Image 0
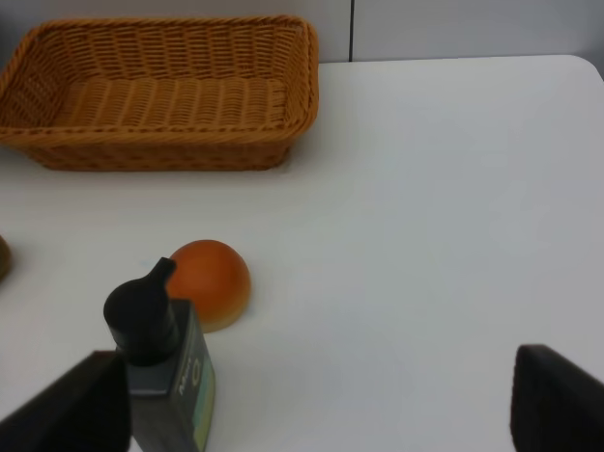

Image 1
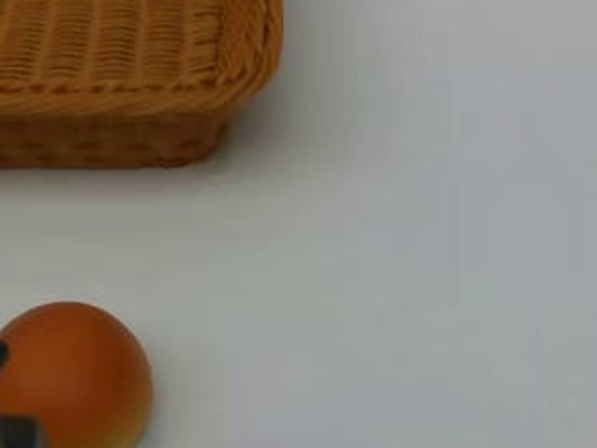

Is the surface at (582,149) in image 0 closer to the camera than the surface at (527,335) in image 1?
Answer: No.
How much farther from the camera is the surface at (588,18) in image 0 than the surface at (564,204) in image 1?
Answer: 11.4 cm.
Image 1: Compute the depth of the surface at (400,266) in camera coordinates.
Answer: 50.7 cm.
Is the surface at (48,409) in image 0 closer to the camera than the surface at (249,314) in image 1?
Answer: Yes.
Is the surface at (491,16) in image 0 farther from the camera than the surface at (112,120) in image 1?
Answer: Yes.
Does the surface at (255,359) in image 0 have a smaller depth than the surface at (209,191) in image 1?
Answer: Yes.
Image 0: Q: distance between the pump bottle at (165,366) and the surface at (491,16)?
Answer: 53.5 cm.
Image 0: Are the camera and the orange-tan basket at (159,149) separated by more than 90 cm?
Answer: No.
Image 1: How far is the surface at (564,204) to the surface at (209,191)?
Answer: 16.6 cm.
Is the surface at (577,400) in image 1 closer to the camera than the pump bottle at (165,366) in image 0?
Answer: No.
